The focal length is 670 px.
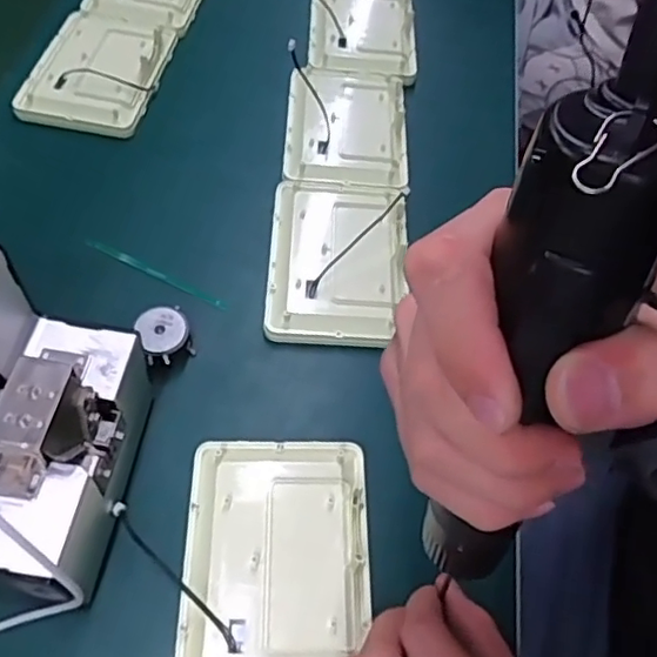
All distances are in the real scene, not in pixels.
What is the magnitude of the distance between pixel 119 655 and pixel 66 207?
1.022ft

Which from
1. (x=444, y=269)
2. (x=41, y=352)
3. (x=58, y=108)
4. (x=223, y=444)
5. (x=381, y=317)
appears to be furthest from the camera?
(x=58, y=108)

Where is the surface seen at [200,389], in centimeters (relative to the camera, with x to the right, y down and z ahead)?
(-8.0, 3.7, 42.9)

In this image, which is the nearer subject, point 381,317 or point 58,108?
point 381,317

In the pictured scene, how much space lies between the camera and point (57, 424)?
0.327m

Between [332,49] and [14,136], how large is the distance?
281 mm

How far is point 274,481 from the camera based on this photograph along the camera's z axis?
0.390m

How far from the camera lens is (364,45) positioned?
59.4 cm

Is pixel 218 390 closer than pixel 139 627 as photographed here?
No

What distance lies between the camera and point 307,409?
424 mm

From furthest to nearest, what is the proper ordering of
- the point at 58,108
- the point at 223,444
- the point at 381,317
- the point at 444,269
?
the point at 58,108 > the point at 381,317 > the point at 223,444 > the point at 444,269

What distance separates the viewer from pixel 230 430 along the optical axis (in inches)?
16.33

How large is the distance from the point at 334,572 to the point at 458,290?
0.246 metres

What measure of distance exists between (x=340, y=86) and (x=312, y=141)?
7.0 cm

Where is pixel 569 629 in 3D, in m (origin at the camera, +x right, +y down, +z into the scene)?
(0.148, 0.182, 0.430)

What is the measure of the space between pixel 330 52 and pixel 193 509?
415mm

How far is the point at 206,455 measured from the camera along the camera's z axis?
399mm

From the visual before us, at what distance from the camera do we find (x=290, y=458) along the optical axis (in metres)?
0.402

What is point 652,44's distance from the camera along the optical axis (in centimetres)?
13.6

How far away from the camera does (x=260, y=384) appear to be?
43.6cm

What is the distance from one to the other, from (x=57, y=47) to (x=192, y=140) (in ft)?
0.474

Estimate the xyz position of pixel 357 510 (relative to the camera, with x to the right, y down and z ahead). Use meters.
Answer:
(0.017, 0.101, 0.390)

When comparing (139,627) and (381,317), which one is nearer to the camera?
(139,627)
